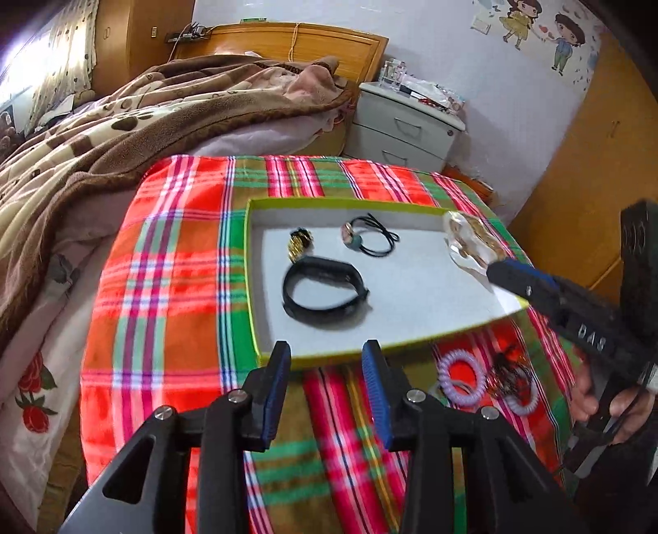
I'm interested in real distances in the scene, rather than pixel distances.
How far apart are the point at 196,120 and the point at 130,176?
0.189 meters

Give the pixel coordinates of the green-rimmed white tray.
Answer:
(251,288)

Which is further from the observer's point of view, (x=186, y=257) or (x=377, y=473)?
(x=186, y=257)

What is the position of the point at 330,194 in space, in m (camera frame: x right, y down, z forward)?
(0.006, -0.108, 0.295)

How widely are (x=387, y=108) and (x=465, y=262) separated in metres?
0.750

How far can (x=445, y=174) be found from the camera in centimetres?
99.9

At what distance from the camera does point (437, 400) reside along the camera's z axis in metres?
0.073

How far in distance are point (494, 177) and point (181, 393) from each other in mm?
1533

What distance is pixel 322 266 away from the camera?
0.659ft

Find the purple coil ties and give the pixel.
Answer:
(459, 376)

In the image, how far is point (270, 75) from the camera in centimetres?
74.1

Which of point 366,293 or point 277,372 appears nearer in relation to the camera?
point 277,372

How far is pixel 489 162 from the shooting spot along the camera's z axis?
40.73 inches

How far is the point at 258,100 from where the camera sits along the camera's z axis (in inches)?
18.98

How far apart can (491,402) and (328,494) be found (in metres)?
0.160

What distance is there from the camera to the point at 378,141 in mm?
823

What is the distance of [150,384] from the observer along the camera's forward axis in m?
0.128

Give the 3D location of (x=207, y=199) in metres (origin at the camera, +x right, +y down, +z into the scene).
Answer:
(-0.126, -0.090, 0.241)
